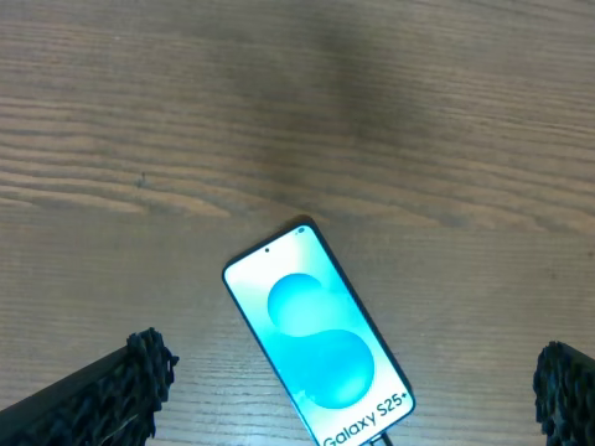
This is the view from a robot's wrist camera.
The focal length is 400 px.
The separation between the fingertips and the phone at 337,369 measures 200 mm.
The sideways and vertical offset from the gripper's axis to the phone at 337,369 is 10 mm to the left and 144 mm down.
